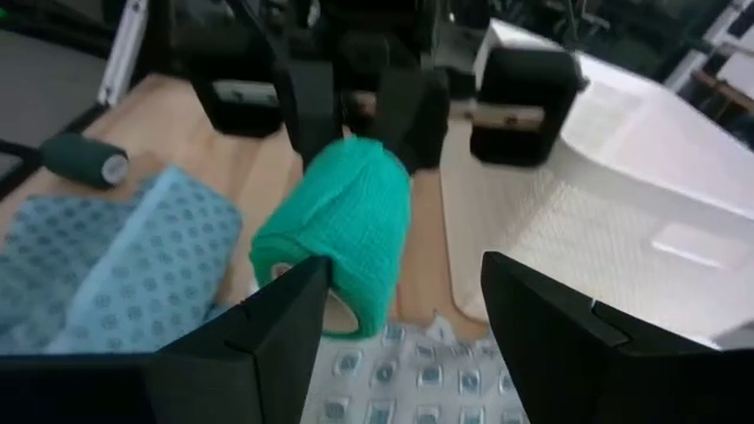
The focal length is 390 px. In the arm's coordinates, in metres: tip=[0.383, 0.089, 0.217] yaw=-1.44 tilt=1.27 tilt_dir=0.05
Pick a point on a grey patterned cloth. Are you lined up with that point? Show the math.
Grey patterned cloth: at (407, 377)
Going straight down, the gripper lands at: (396, 309)
Offset right in the picture ≈ 0.051 m
Offset up in the picture ≈ 0.056 m (measured parallel to the ground, though from here the point appears below the landing spot)
Picture right, in the arm's axes = (cos(yaw), sin(yaw)) = (cos(-1.44), sin(-1.44)) = (0.130, -0.991)
Picture up, in the arm's axes = (-sin(yaw), cos(yaw)) = (0.991, 0.130)
Move = offset right * picture right + offset up * picture up = 0.051 * (0.130, -0.991) + 0.056 * (0.991, 0.130) = (0.062, -0.043) m
Target = tip + move = (0.383, 0.089) + (0.062, -0.043) = (0.445, 0.046) m
Distance to move = sqrt(0.062^2 + (-0.043)^2) = 0.075 m
Lined up (within 0.02 m)? 0.075 >= 0.02, so no
